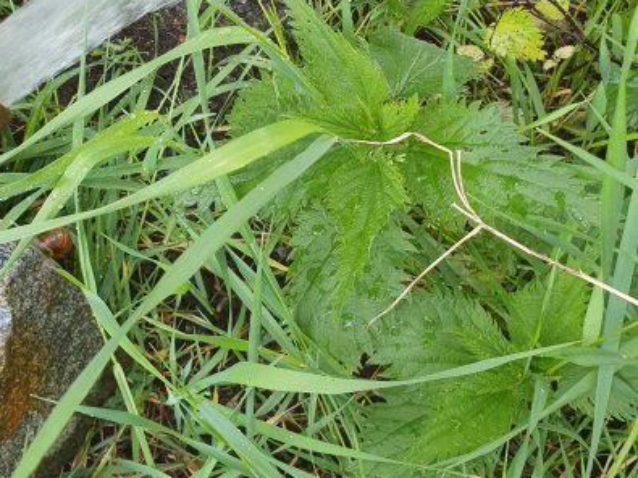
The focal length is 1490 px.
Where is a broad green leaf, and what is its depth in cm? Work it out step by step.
Pixel: (417, 63)
Opposite edges: (367, 47), (472, 79)
Apparent size = √((472 − 367)² + (79 − 47)²) = 110 px
True size ≈ 5.9 cm
Distance from the camera = focal length × true size ÷ apparent size = 1490 × 5.9 ÷ 110 = 79.9 cm
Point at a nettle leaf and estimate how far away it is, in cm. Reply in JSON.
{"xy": [440, 402], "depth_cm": 73.2}
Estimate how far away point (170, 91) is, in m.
0.897
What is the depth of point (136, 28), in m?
0.920
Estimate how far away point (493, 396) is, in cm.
72.9
